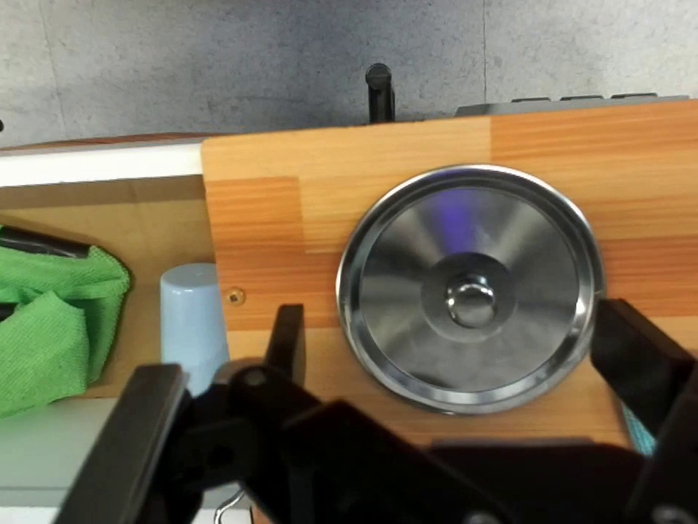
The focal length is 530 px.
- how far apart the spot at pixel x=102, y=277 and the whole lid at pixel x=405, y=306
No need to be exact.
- 19 cm
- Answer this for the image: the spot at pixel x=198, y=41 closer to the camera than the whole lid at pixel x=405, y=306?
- No
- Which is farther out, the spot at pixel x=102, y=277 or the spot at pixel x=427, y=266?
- The spot at pixel x=102, y=277
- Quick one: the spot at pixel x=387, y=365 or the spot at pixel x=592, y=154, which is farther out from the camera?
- The spot at pixel x=387, y=365
